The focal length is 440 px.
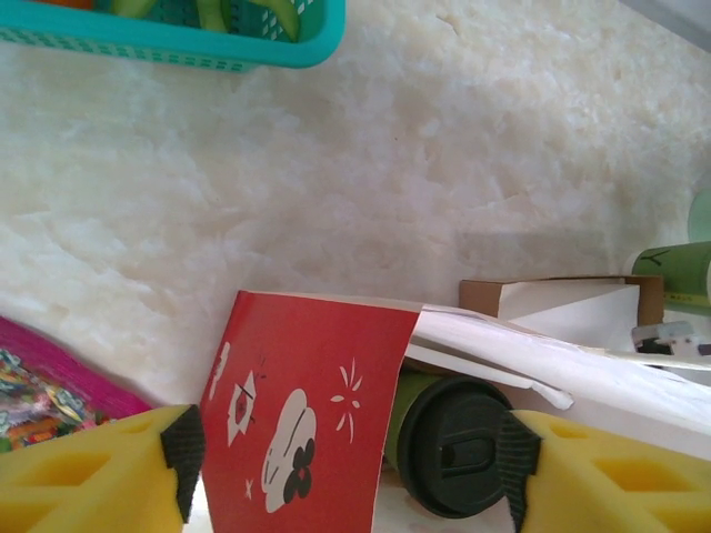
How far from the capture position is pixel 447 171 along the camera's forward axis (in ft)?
1.345

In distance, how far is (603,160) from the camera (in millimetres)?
485

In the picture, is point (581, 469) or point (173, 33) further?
point (173, 33)

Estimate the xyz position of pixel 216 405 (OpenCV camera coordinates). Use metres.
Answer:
(-0.088, 0.091, 0.291)

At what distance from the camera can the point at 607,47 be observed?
48.7 cm

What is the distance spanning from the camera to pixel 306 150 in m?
0.360

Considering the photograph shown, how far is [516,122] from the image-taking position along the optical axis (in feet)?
1.441

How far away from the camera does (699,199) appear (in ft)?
1.765

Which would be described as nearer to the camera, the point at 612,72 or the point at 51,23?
the point at 51,23

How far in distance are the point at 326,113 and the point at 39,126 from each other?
207 millimetres

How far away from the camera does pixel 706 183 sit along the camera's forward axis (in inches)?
21.73

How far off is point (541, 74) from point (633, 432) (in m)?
0.351

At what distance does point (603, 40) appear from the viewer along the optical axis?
48.5cm

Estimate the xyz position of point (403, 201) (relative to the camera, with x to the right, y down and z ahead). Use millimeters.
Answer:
(50, -62, 393)

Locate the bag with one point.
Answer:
(301, 422)

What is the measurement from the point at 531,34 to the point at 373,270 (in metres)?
0.302

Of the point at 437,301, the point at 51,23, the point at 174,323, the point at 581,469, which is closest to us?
the point at 581,469
